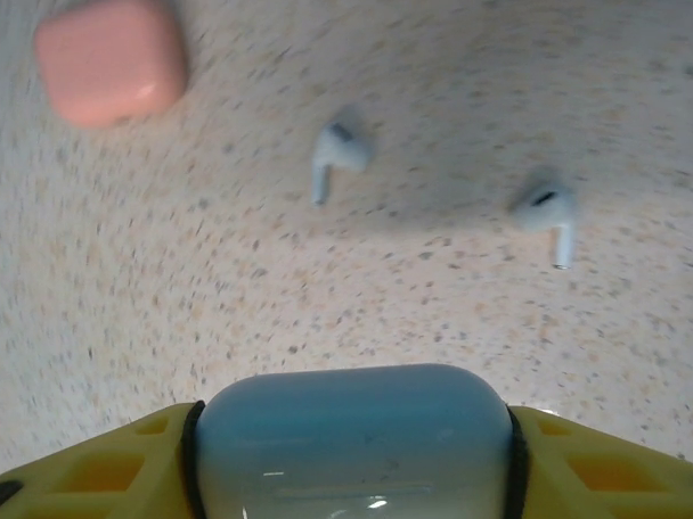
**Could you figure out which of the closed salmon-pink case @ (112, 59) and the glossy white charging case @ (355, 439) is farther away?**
closed salmon-pink case

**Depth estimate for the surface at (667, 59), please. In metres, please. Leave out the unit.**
0.15

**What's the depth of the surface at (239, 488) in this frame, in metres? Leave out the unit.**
0.07

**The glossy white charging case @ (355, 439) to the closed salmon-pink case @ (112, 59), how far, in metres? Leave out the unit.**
0.17

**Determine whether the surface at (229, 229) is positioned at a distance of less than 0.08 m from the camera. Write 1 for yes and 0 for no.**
0

